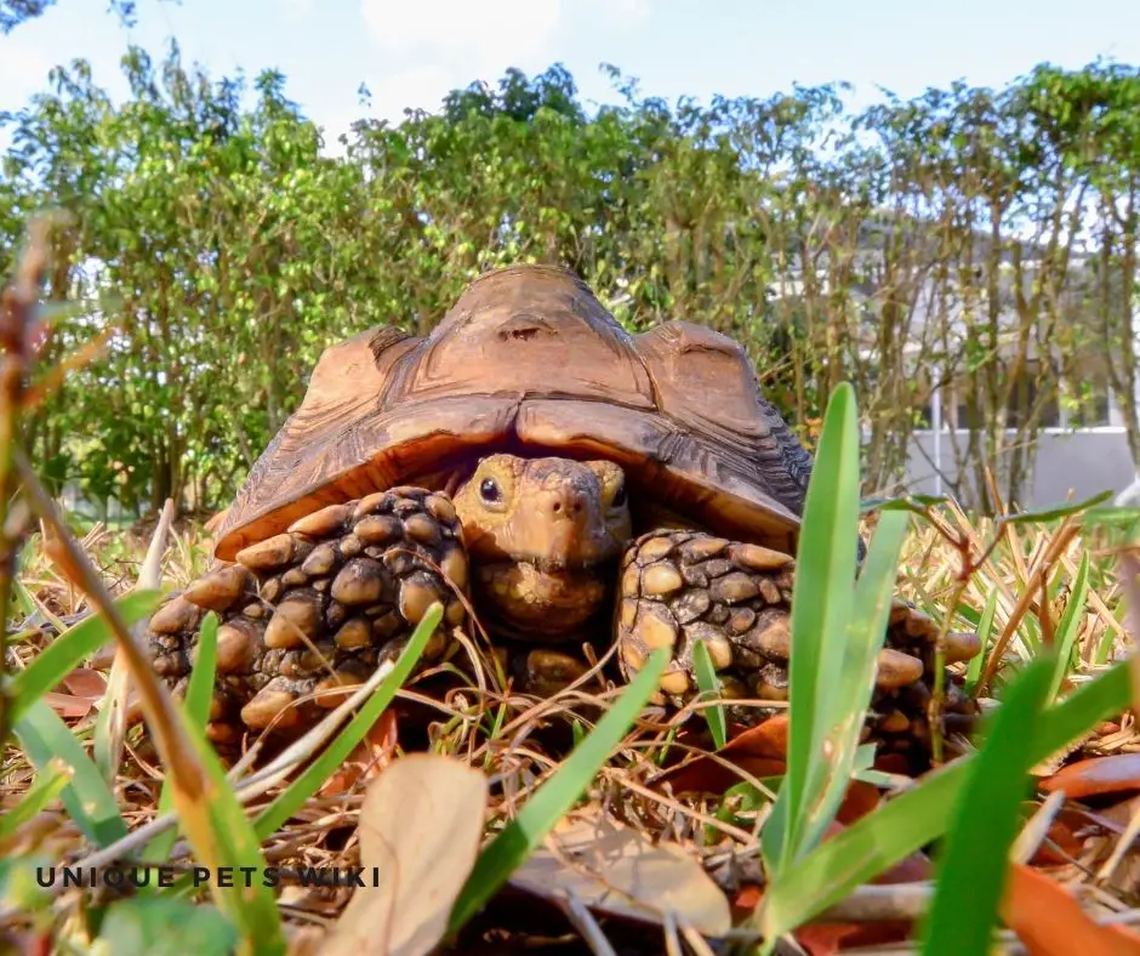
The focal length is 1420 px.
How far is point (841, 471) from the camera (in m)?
0.323
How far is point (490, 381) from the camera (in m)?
0.575
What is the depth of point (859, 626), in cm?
31.6
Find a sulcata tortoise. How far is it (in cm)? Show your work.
Pixel: (519, 515)
Opposite edges: (222, 527), (968, 636)
Size in the image = √((968 - 222)² + (636 - 527)²) = 754 px
Actual size ≈ 27.0 cm
Depth = focal length × actual size / size in the image = 1420 × 27.0 / 754 = 50.8 cm
